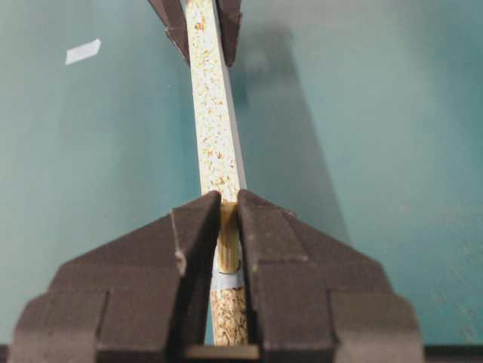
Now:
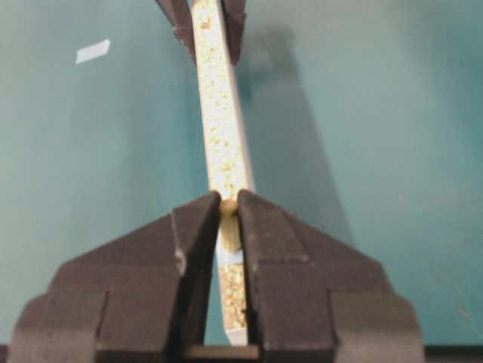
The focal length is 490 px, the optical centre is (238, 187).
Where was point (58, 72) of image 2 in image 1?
[47, 73]
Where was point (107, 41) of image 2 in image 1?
[98, 42]
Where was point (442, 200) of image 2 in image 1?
[450, 207]
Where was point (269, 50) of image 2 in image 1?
[265, 50]
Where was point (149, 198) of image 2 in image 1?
[139, 206]
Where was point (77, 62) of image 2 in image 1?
[66, 63]
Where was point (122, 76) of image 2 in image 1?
[113, 78]
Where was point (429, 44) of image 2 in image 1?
[434, 43]
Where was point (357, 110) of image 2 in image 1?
[358, 112]
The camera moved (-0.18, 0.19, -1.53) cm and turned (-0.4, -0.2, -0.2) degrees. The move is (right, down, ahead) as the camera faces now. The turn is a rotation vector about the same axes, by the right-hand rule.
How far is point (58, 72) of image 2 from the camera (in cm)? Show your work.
Match in image 1: (47, 73)
Lens distortion: small
Corrected for the turn = (47, 73) rotated by (0.4, 0.2, 0.2) degrees = (49, 69)
Disparity in x = 49 - 58 = -9 px, too small to triangulate
Estimated depth ≈ 39.2 cm
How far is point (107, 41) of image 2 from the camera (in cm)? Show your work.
Match in image 1: (98, 42)
Lens distortion: small
Corrected for the turn = (98, 42) rotated by (0.4, 0.2, 0.2) degrees = (100, 38)
Disparity in x = 100 - 107 = -7 px, too small to triangulate
Estimated depth ≈ 40.5 cm
